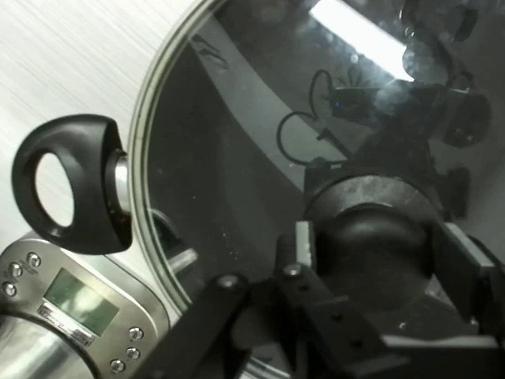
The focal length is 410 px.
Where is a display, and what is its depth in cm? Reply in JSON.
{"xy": [70, 296], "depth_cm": 35.9}
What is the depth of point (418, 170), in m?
0.191
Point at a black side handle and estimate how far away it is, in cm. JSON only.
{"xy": [78, 137], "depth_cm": 20.2}
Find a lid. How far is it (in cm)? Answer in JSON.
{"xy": [479, 96], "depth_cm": 18.0}
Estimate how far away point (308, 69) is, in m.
0.183
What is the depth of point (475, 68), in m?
0.176
